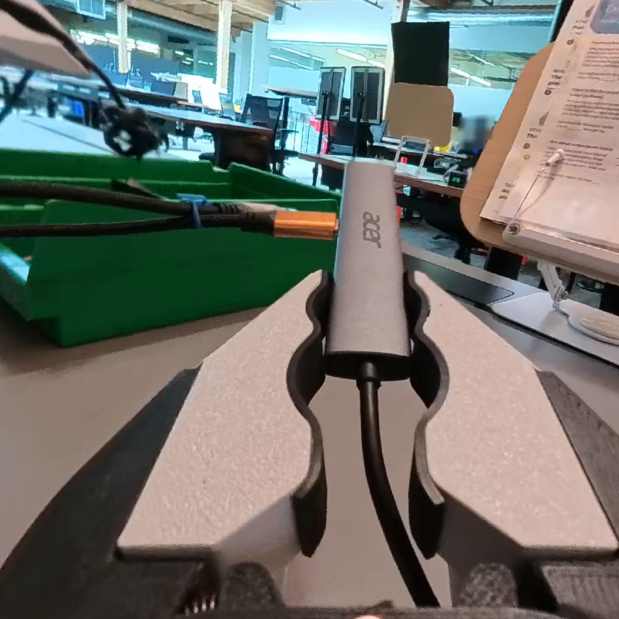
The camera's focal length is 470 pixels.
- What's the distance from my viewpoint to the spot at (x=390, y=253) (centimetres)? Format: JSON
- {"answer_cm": 14.3}
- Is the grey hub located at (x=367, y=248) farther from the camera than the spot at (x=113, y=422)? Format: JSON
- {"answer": false}
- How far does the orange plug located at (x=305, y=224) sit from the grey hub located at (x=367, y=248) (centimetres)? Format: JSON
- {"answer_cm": 2.7}
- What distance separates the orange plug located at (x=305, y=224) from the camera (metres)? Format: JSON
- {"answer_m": 0.162}
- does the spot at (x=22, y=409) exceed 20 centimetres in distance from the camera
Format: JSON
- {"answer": true}
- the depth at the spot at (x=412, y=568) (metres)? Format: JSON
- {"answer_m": 0.091}
